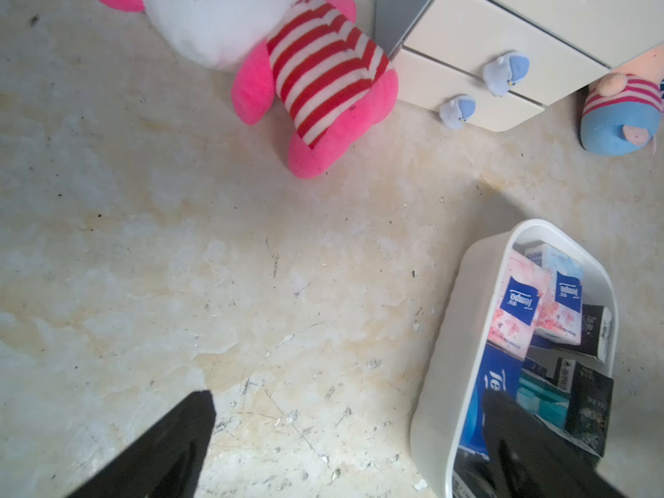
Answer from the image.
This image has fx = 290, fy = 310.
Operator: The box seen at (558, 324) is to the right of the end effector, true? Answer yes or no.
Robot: yes
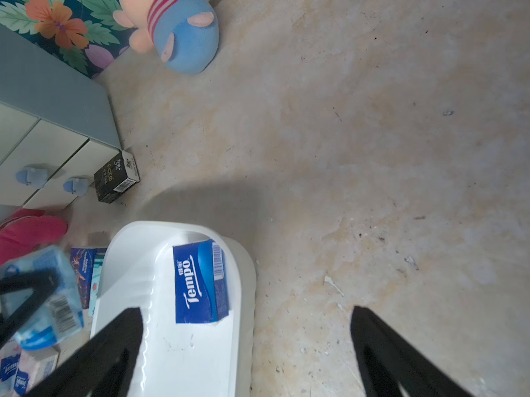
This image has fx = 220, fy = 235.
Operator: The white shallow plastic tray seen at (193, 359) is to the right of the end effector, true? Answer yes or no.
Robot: no
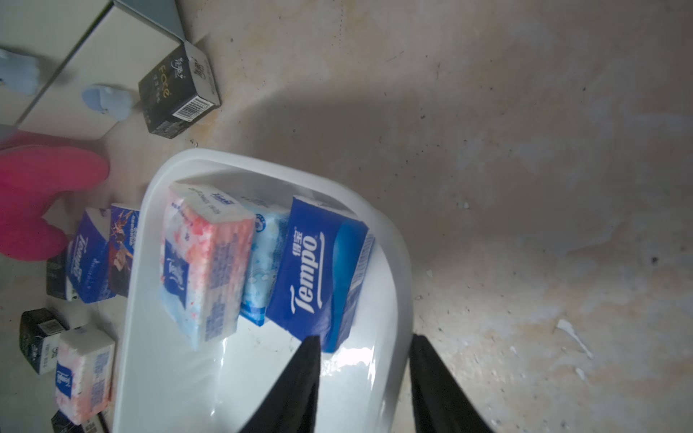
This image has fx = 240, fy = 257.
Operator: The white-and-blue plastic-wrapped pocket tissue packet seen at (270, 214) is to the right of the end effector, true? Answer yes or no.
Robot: no
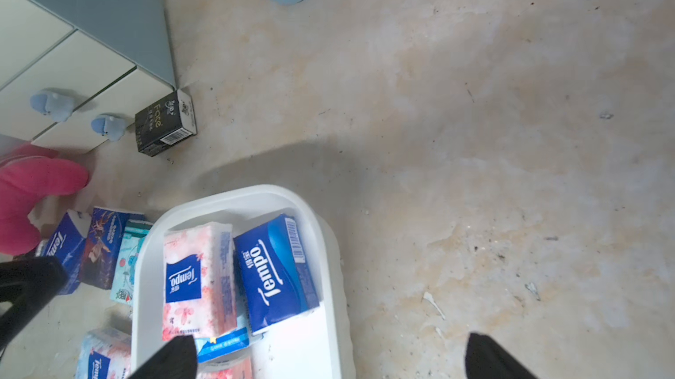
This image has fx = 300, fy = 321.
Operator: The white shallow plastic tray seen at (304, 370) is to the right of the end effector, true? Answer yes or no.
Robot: no
